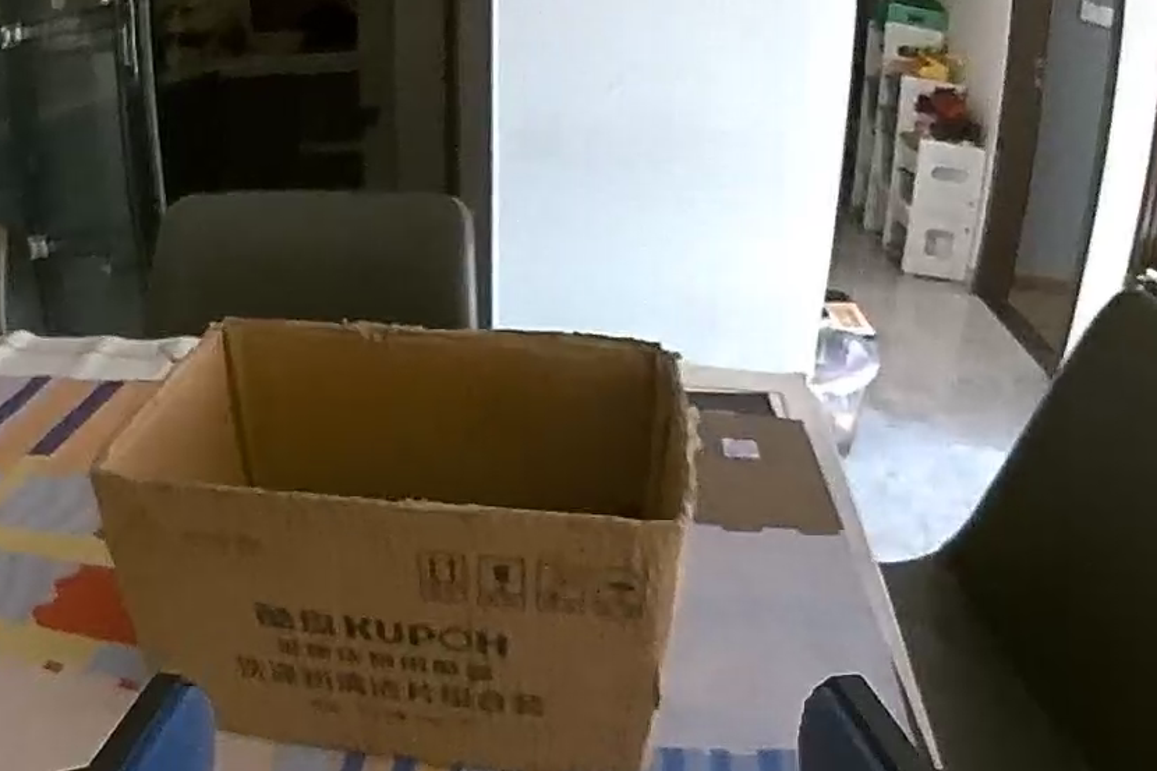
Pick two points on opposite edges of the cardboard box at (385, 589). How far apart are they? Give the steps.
True size ≈ 20.1 cm
Edge pixels: (375, 752), (402, 329)
Apparent size = √((402 - 375)² + (752 - 329)²) = 424 px
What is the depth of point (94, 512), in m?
0.541
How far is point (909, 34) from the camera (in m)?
3.327
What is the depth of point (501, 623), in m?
0.312
